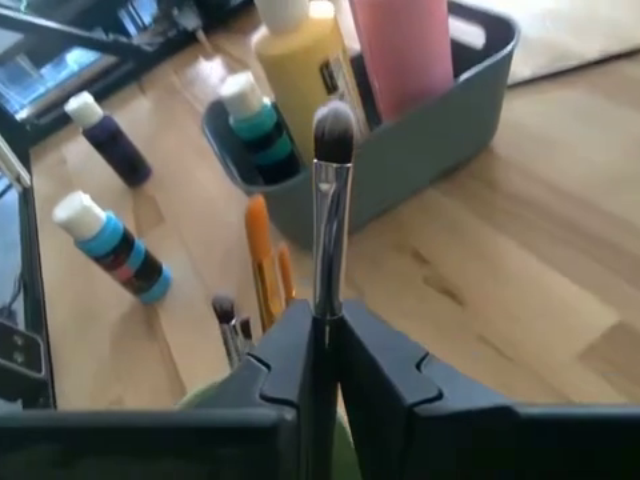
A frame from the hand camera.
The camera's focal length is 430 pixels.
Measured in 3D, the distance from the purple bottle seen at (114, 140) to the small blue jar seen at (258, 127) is 191 millimetres.
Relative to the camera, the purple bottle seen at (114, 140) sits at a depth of 411 millimetres.
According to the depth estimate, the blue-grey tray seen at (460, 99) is 267 millimetres from the camera.
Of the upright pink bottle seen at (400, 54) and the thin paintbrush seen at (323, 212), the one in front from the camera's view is the thin paintbrush.
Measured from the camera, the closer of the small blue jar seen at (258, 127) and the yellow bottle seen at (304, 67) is the yellow bottle.
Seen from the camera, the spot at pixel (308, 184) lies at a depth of 253 millimetres.
